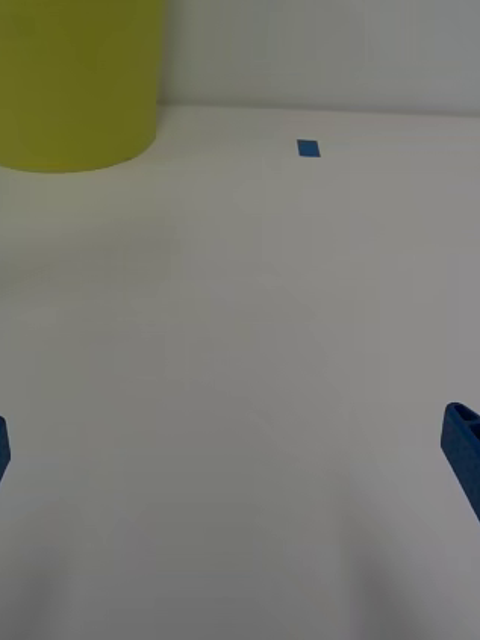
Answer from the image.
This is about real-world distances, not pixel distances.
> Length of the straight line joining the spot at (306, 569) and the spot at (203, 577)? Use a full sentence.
Taking depth into account, the spot at (306, 569) and the spot at (203, 577) are 3.8 centimetres apart.
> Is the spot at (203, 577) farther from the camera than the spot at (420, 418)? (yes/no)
no
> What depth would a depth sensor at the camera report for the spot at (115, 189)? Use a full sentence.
The camera's distance to the spot at (115, 189) comes out to 44.5 centimetres.
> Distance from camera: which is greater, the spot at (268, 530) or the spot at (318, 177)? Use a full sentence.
Between the spot at (268, 530) and the spot at (318, 177), the object deeper in the scene is the spot at (318, 177).
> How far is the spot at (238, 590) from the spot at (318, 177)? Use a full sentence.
Going straight from the spot at (238, 590) to the spot at (318, 177) covers 34.4 centimetres.
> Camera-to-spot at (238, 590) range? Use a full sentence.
The spot at (238, 590) has a depth from the camera of 21.9 centimetres.
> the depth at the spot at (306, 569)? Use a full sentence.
The range from the camera to the spot at (306, 569) is 22.6 centimetres.
